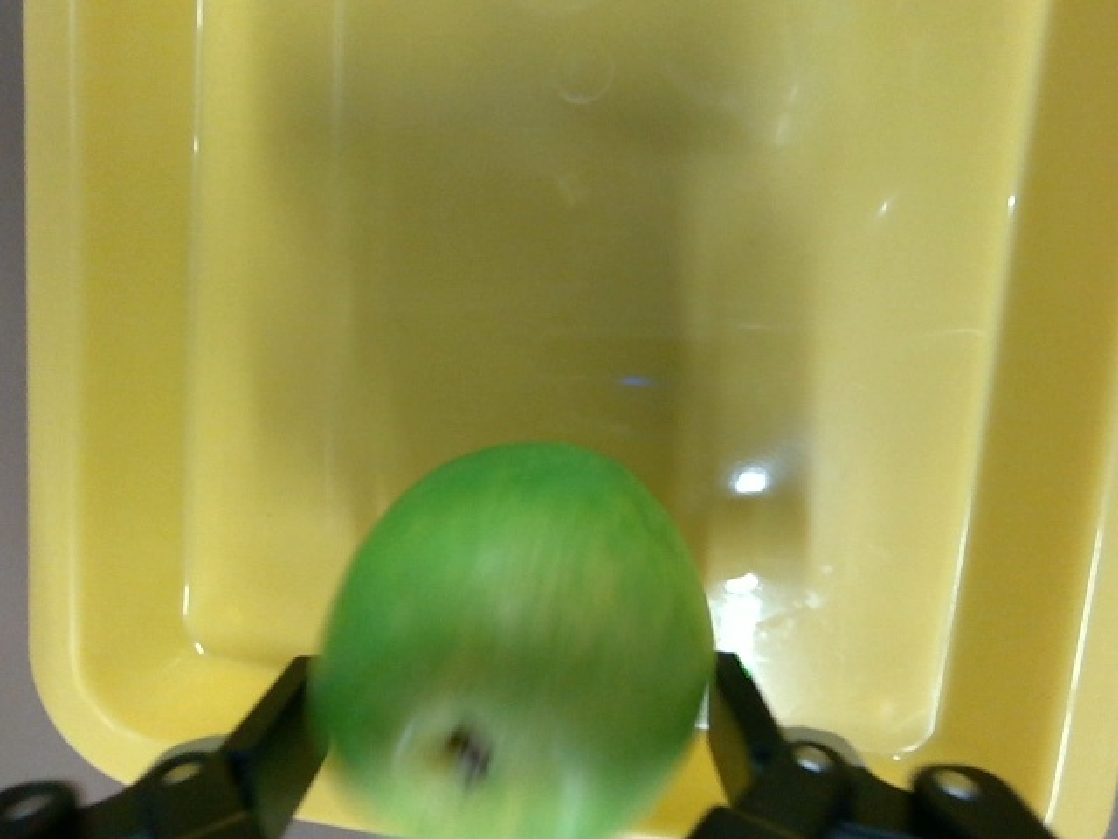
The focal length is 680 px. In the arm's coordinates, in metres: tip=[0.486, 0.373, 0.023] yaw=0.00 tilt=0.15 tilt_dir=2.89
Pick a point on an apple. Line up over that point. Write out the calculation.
Apple: pixel (510, 677)
Going straight down, the gripper lands at: (518, 668)
Offset right in the image ≈ 0.011 m
Offset up in the image ≈ 0.026 m
Image right, in the arm's axes = (cos(yaw), sin(yaw)) = (cos(0.00), sin(0.00)) = (1.000, 0.000)
Image up, in the arm's axes = (-sin(yaw), cos(yaw)) = (0.000, 1.000)
Move = offset right × image right + offset up × image up = 0.011 × (1.000, 0.000) + 0.026 × (0.000, 1.000) = (0.011, 0.026) m
New position = tip + move = (0.486, 0.373) + (0.011, 0.026) = (0.497, 0.399) m
Length of the move = √(0.011² + 0.026²) = 0.028 m
Lined up to begin with (within 0.02 m)? 0.028 ≥ 0.02, so no
